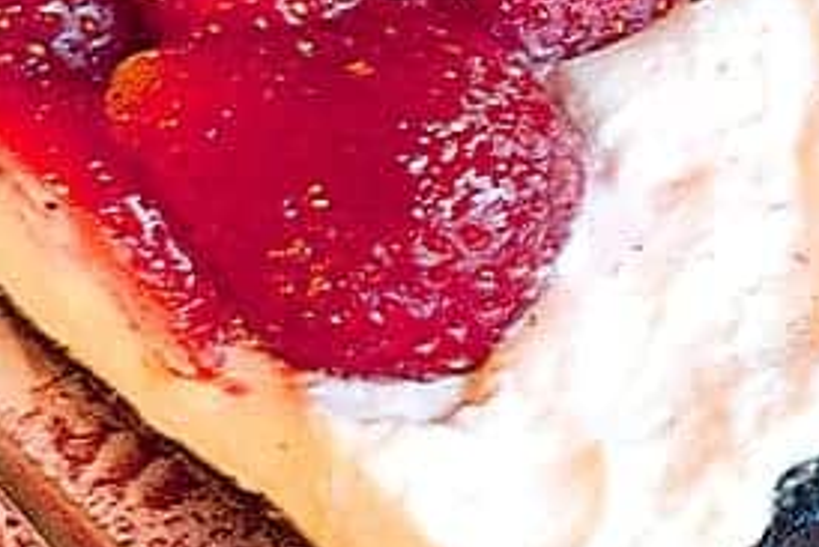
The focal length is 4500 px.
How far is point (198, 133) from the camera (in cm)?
41.6
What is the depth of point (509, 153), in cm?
41.1
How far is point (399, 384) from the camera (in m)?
0.412
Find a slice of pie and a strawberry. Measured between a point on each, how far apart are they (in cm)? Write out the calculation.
Slice of pie: at (416, 165), depth ≈ 40.7 cm
Strawberry: at (357, 180), depth ≈ 40.7 cm
Difference across the image ≈ 0.6 cm
Depth difference = 40.7 - 40.7 = 0.0 cm
Total distance = √(difference across the image² + depth difference²) = √(0.6² + 0.0²) = 0.6 cm
